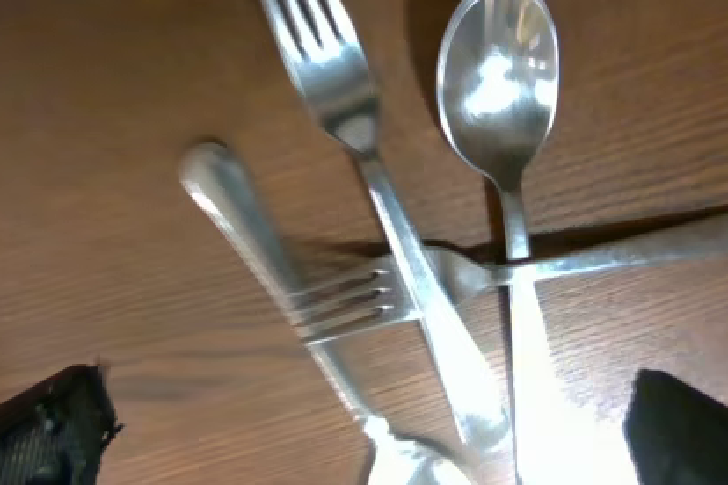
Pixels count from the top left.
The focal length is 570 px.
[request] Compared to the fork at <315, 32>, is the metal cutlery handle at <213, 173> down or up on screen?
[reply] down
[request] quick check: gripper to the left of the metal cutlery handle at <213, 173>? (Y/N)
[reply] N
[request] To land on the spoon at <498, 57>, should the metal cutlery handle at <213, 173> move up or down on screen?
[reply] up
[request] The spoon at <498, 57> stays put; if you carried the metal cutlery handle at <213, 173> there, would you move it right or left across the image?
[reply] right
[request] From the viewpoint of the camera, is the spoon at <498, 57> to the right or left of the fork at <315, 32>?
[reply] right
